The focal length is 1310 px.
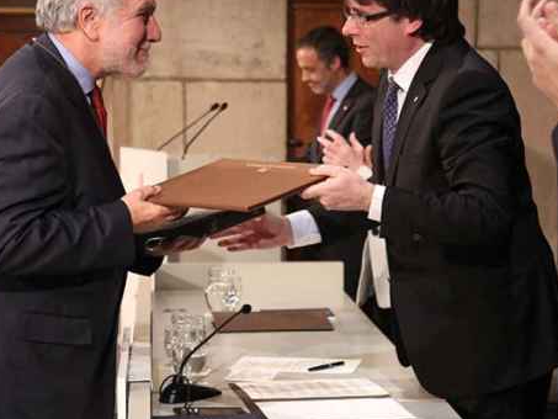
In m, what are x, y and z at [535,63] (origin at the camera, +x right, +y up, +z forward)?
(0.32, 0.18, 1.63)

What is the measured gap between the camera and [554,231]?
263 inches

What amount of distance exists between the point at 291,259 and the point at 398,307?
397 centimetres

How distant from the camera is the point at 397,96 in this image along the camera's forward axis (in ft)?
9.89

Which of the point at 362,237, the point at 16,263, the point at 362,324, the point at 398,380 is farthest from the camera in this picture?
the point at 362,237

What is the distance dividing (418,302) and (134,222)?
63 centimetres

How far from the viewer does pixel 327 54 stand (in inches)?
239

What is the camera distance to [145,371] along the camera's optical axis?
8.88ft

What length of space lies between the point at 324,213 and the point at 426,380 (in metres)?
0.82

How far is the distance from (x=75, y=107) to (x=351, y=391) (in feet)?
2.91

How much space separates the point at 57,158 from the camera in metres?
2.54

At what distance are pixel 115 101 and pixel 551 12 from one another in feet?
22.2

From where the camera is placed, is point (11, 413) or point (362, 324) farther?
point (362, 324)

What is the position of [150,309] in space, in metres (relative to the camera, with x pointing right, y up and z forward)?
(-0.38, -0.30, 3.89)

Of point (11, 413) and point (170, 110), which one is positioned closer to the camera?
point (11, 413)

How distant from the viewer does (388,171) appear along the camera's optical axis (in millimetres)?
2925

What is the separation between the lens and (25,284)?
257cm

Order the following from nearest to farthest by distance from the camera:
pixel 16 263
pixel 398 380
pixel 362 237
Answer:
pixel 16 263 → pixel 398 380 → pixel 362 237

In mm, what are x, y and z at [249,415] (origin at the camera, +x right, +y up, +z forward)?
(-60, -424, 2708)

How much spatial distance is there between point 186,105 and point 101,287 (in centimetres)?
388

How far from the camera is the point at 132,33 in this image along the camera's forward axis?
8.92 feet

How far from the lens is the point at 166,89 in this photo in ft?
21.2
